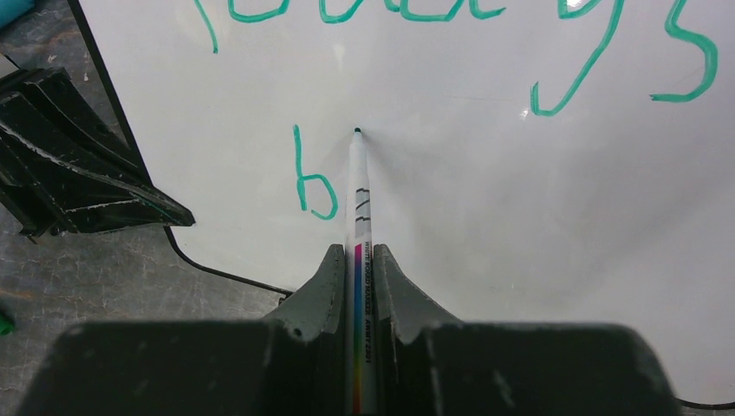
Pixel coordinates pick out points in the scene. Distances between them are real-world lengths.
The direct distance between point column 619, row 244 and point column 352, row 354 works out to 0.16 m.
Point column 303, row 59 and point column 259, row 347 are 0.15 m apart.
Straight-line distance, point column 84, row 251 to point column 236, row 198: 0.22 m.
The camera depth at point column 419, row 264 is 0.23 m.
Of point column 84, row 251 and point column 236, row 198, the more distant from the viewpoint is point column 84, row 251.
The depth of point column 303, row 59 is 0.16 m.
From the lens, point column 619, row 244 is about 0.18 m away.
